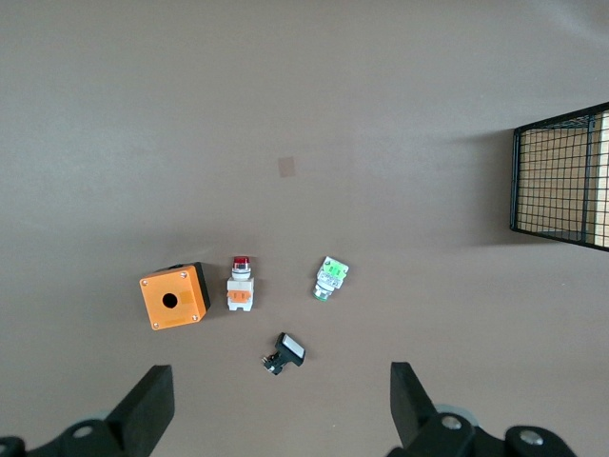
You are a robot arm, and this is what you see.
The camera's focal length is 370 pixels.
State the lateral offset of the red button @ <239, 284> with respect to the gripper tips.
Left: 9.3 cm
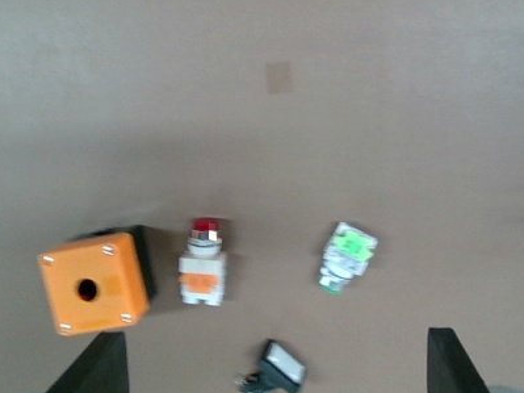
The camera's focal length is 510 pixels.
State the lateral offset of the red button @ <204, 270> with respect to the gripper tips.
Left: 9.3 cm
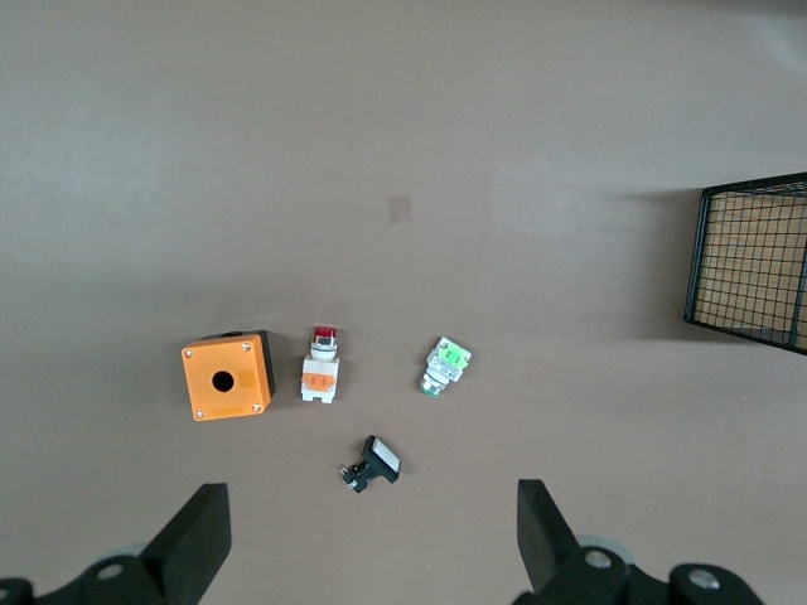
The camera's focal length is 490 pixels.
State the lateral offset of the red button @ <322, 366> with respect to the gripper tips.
Left: 8.3 cm
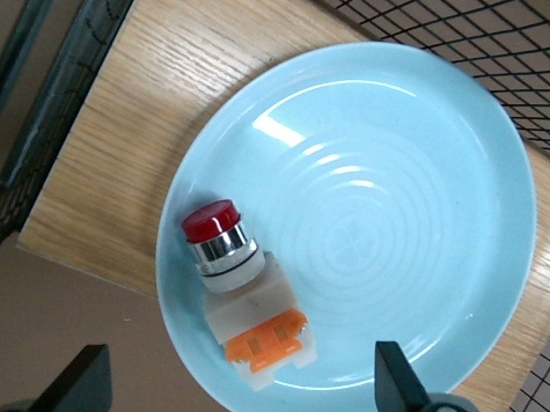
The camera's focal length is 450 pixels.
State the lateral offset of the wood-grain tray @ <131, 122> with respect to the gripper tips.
Left: 4.9 cm
